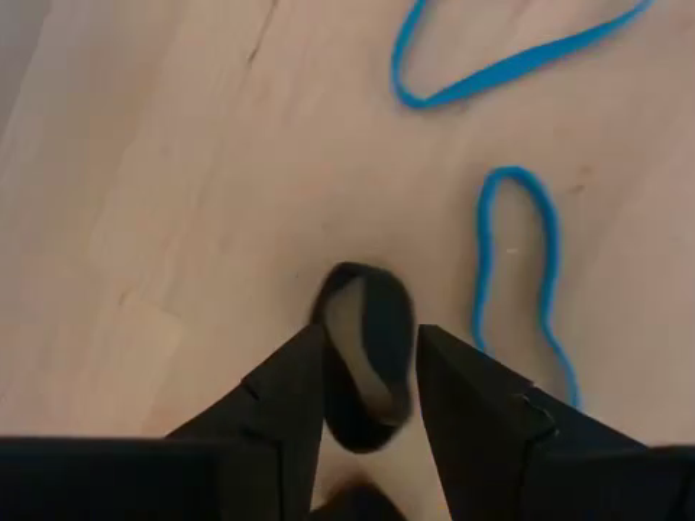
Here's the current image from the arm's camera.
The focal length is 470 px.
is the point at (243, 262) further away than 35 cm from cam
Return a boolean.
false
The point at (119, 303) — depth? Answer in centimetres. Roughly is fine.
16
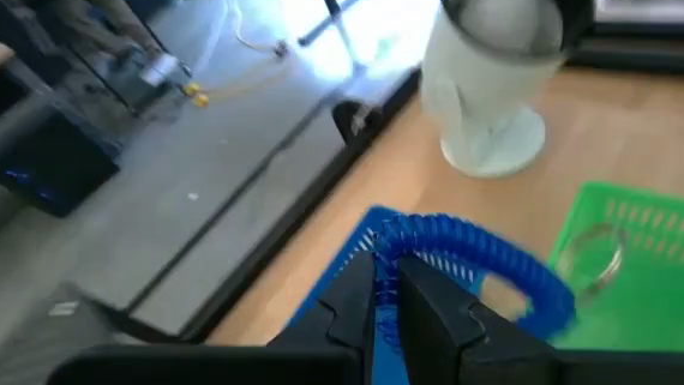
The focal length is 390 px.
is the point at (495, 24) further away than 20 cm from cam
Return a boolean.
true
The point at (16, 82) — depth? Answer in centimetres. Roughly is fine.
230
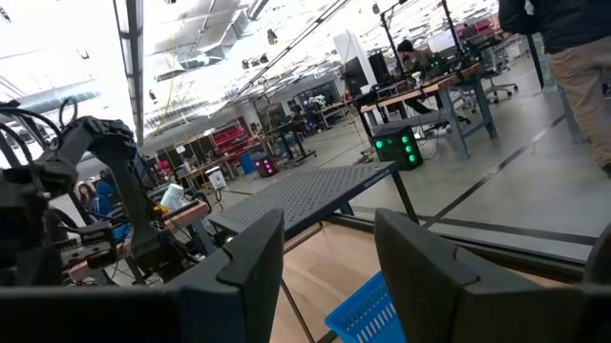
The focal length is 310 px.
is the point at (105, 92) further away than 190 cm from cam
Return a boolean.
true
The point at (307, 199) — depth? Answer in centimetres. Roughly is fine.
45
